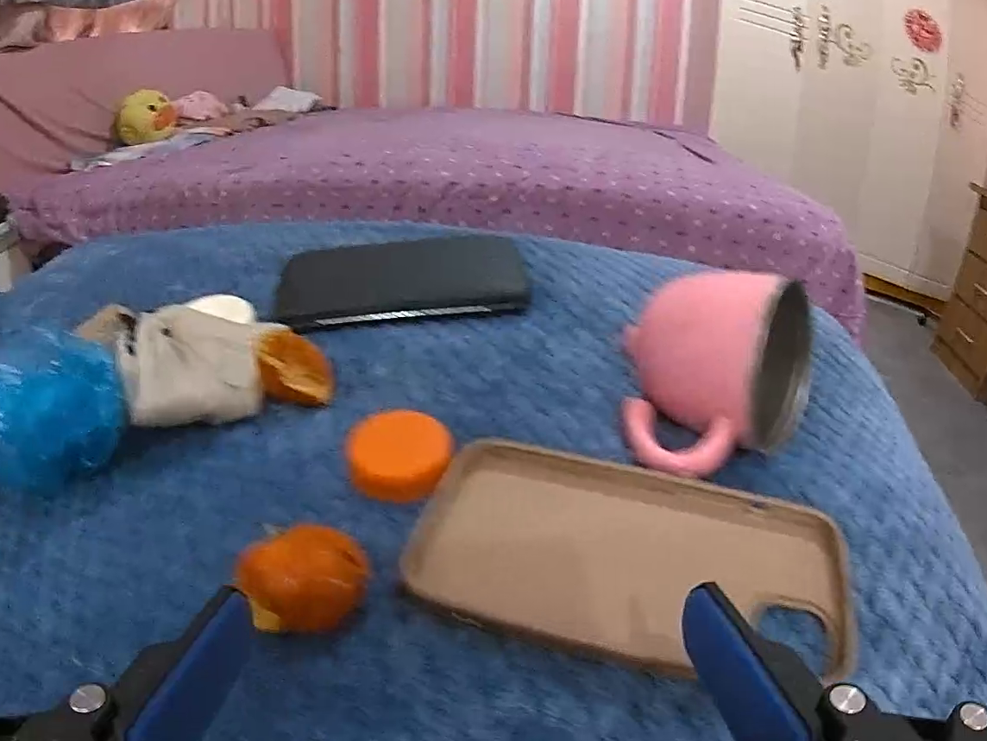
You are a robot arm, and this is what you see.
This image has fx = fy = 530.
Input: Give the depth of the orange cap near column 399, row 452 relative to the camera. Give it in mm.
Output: 199 millimetres
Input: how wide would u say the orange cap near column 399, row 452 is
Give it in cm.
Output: 4.0 centimetres
